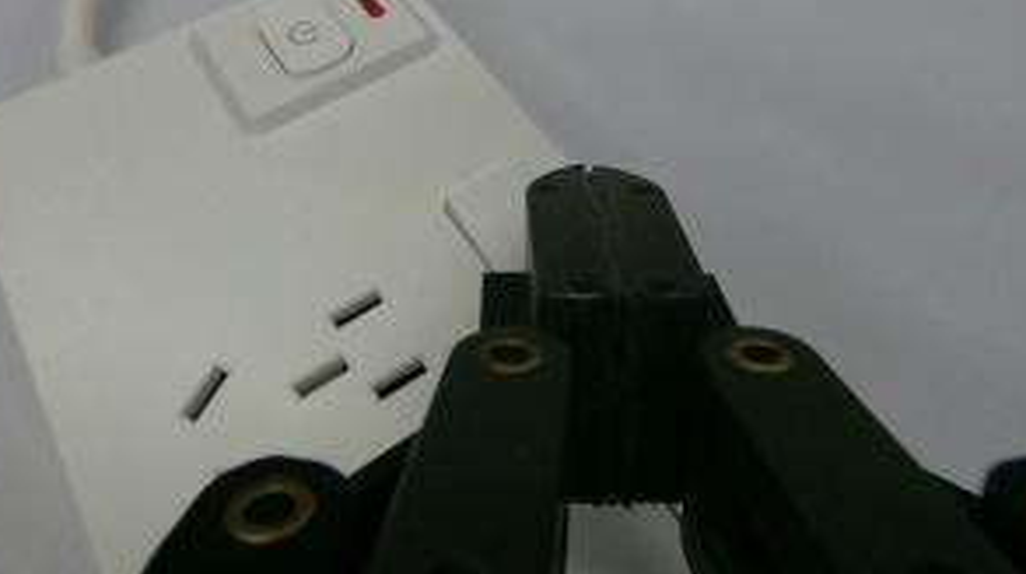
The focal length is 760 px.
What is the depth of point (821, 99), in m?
0.165
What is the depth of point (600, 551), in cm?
9.2
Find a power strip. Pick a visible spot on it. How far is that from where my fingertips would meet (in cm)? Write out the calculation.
Where the fingertips would meet: at (580, 243), depth ≈ 11.2 cm
Power strip: at (218, 274), depth ≈ 11.3 cm
Ahead = object depth − fingertip depth = 11.3 − 11.2 = 0.1 cm
Right of the fingertips ≈ -5.4 cm
Down from the fingertips ≈ 0.5 cm
Distance = √(ahead² + right² + down²) = √(0.1² + (-5.4)² + 0.5²) = 5.4 cm
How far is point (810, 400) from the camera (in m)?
0.065
